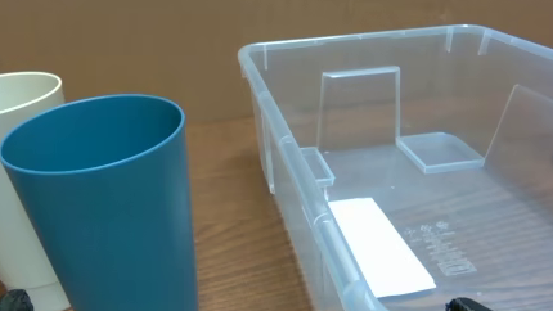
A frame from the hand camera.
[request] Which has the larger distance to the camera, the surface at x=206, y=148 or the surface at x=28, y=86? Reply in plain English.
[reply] The surface at x=206, y=148 is further.
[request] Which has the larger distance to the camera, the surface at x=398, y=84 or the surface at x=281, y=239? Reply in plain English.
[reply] The surface at x=398, y=84 is further.
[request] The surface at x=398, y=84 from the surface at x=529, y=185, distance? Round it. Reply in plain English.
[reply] Estimated: 0.17 m.
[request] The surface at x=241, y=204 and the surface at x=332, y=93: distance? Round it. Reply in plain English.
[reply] roughly 0.16 m
